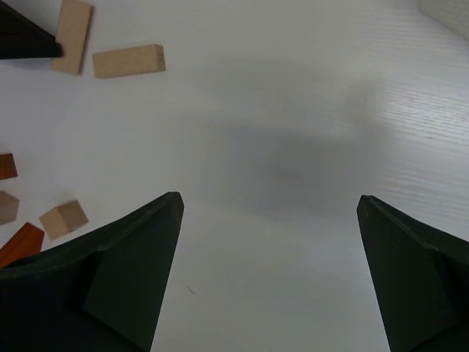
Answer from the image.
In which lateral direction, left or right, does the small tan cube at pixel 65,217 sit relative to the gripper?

For the small tan cube at pixel 65,217, it's left.

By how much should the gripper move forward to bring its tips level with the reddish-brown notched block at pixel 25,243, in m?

The reddish-brown notched block at pixel 25,243 is 0.097 m ahead.

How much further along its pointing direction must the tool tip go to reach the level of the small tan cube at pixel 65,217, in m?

The small tan cube at pixel 65,217 is 0.104 m ahead.

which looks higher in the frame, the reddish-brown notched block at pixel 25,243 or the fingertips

The fingertips are higher in the frame.

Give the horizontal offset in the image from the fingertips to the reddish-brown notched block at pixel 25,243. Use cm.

Roughly 29.4 cm left.

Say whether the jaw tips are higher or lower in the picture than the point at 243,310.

The jaw tips are higher in the picture.

